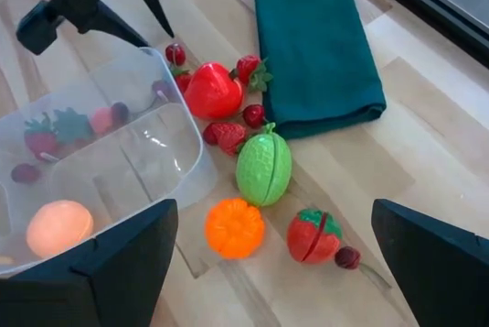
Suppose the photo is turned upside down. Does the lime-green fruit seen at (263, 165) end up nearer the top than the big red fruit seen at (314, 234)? No
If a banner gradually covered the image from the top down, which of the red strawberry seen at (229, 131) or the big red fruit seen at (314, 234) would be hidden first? The red strawberry
